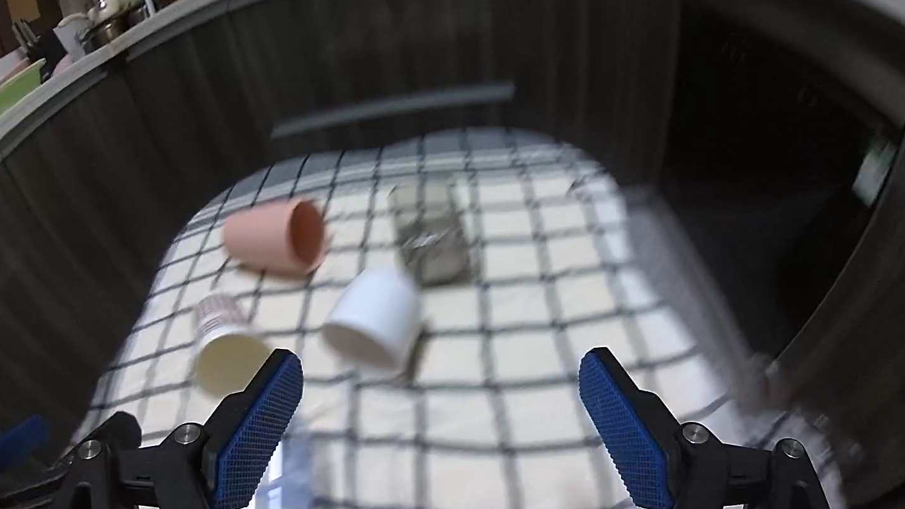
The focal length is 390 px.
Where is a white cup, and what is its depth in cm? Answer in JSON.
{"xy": [373, 325], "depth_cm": 25.6}
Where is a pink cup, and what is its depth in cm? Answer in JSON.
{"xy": [275, 237], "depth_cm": 35.0}
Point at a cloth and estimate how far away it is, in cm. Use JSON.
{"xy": [471, 501], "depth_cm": 21.3}
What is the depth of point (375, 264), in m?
0.388
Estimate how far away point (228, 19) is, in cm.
66.2
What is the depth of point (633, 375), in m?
0.259
